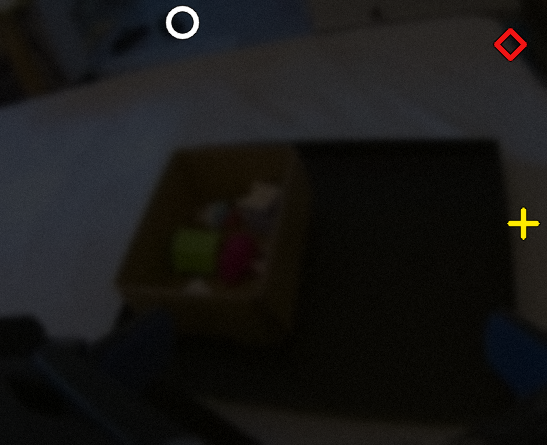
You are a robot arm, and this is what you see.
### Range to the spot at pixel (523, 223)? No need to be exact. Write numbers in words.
forty-seven centimetres

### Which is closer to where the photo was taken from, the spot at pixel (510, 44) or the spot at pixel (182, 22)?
the spot at pixel (510, 44)

